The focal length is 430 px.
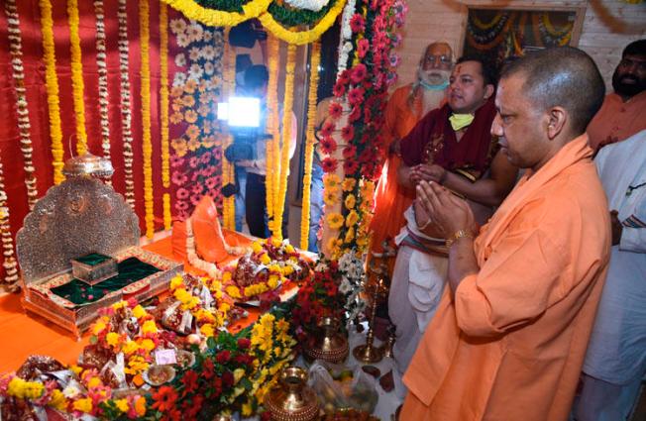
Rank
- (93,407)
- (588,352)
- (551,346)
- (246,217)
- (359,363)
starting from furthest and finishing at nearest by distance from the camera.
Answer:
(246,217) → (359,363) → (588,352) → (93,407) → (551,346)

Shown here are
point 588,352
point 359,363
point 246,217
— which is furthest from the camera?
point 246,217

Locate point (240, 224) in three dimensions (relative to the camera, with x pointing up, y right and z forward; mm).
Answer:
(-156, -932, 4871)

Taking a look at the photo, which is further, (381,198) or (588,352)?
(381,198)

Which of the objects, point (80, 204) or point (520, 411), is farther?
point (80, 204)

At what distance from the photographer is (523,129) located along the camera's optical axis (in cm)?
149

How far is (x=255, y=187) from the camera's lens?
15.5 ft

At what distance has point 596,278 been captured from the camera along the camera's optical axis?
1.61 meters

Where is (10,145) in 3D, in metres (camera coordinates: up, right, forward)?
(0.45, -2.14, 2.96)

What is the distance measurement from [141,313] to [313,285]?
1.18m

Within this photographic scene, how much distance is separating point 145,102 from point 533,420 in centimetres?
370

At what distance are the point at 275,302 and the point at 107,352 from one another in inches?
43.6

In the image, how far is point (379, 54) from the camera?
3.53 m

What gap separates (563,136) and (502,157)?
4.53ft

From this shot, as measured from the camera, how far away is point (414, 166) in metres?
2.98

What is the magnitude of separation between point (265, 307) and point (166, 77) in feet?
7.81

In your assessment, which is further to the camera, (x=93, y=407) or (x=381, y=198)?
(x=381, y=198)

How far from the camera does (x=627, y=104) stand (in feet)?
10.9

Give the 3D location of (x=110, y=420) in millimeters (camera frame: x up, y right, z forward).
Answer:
(-964, -976, 1984)

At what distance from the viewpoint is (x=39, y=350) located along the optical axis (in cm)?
260

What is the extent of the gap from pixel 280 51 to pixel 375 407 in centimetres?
388

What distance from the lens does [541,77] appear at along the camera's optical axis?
1416mm

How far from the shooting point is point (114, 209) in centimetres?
339
